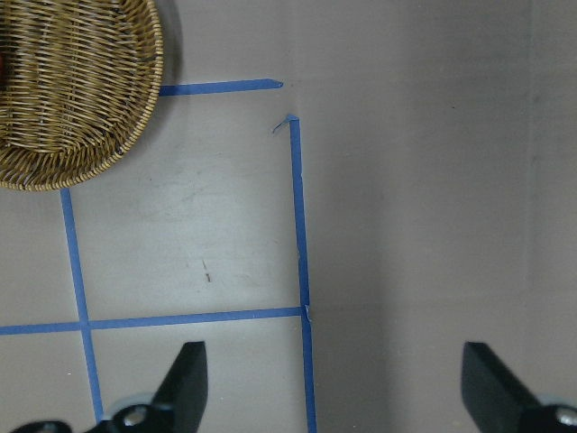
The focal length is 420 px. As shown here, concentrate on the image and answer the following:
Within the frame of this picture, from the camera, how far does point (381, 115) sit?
0.42 meters

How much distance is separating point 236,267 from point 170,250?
2.79 inches

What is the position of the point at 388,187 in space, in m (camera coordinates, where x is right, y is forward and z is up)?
(0.094, 0.433, 0.030)

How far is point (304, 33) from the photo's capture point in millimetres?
403

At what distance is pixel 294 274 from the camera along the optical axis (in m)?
0.45

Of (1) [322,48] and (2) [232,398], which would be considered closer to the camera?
(1) [322,48]

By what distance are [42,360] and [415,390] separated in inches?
16.42

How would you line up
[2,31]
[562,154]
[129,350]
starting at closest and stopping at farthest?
[2,31], [562,154], [129,350]

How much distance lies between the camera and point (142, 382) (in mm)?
471

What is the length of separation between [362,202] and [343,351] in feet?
0.55

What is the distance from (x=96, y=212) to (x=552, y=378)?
21.07 inches

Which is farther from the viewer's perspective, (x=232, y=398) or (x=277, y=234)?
(x=232, y=398)

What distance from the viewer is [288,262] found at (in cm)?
44.7

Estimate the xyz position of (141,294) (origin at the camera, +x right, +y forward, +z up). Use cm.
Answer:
(-16.6, 45.1, -8.4)

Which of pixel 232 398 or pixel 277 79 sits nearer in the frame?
pixel 277 79

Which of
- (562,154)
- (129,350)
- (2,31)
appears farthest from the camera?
(129,350)

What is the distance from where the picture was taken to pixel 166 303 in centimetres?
45.3

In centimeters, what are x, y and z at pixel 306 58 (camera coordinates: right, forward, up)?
(1.0, 40.8, 15.3)

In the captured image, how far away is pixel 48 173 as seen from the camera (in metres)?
0.40

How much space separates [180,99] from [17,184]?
16.8 centimetres

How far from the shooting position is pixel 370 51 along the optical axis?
40.8 cm

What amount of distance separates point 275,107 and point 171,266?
19.7 centimetres

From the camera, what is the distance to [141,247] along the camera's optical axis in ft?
1.45
